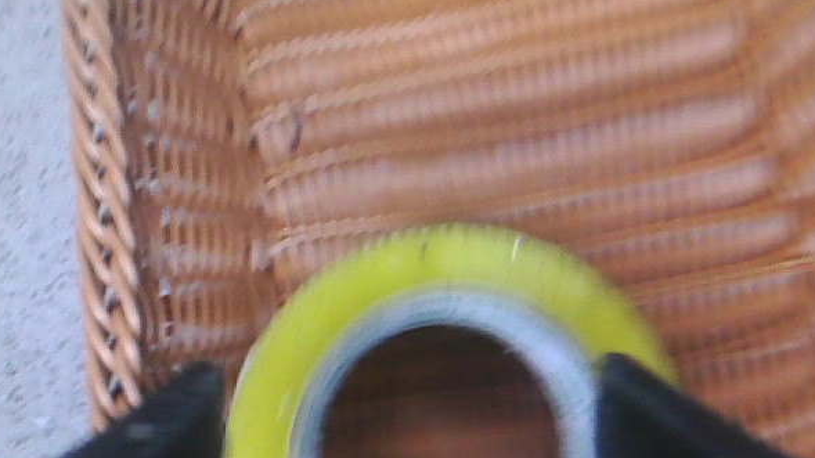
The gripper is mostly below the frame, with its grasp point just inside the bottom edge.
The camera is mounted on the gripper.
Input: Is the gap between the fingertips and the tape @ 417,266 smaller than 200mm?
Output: Yep
